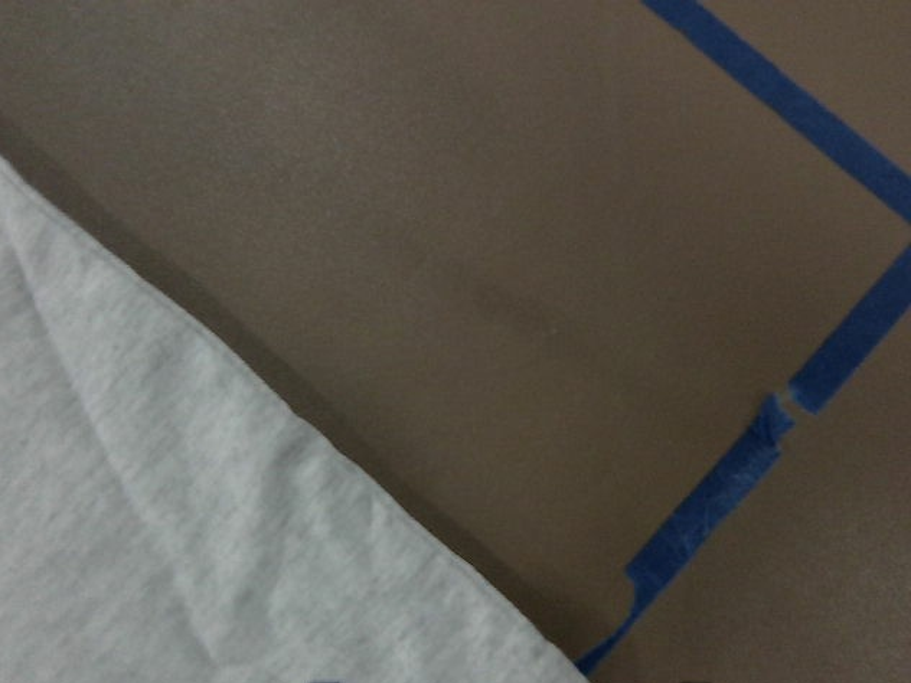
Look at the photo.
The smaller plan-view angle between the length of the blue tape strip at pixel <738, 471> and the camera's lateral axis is 48 deg.
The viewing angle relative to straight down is 8 deg.
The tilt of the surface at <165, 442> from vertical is 90 deg.
